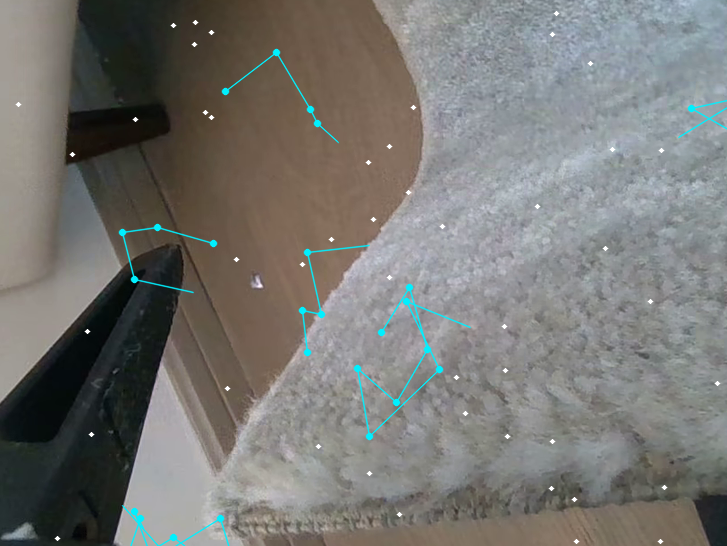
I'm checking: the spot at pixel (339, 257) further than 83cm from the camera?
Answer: No
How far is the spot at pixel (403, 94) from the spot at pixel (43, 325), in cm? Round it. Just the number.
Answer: 45
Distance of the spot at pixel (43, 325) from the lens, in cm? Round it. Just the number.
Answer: 58
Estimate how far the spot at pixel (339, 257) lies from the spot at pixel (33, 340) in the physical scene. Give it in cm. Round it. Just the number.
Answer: 34
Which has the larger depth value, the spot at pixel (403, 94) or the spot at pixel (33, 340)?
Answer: spot at pixel (33, 340)
